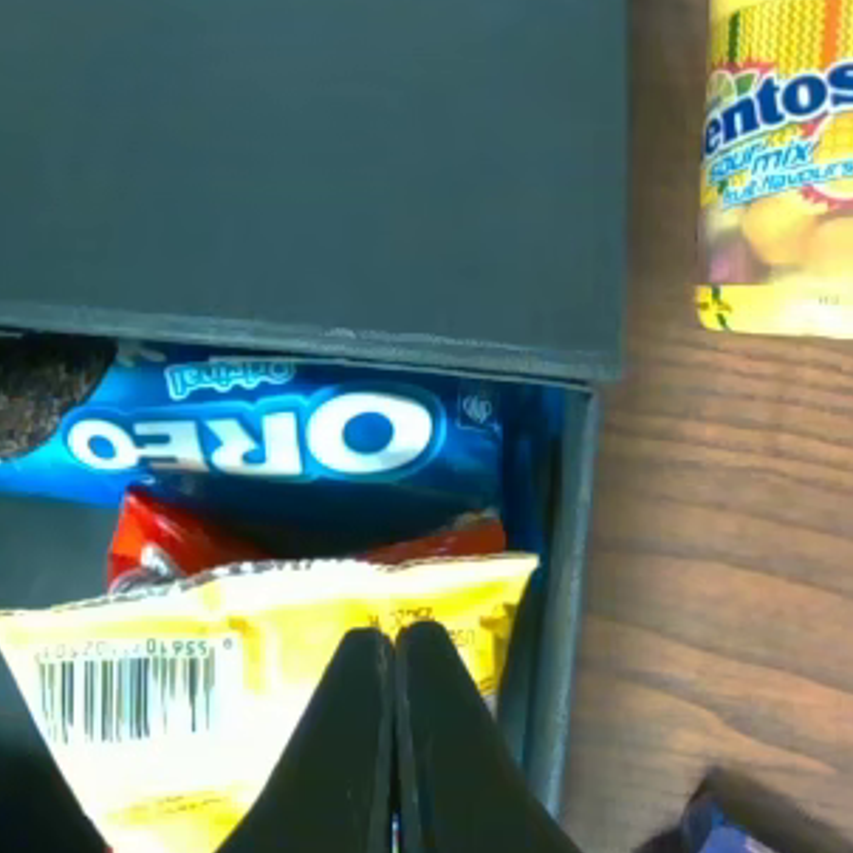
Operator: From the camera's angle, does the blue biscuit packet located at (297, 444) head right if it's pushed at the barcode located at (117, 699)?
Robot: No
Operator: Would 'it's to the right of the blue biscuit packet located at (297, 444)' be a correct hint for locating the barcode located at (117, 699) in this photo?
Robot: No
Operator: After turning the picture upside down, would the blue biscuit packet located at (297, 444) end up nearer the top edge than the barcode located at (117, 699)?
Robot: No
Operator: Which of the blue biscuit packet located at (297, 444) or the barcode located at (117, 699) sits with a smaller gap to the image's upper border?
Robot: The blue biscuit packet
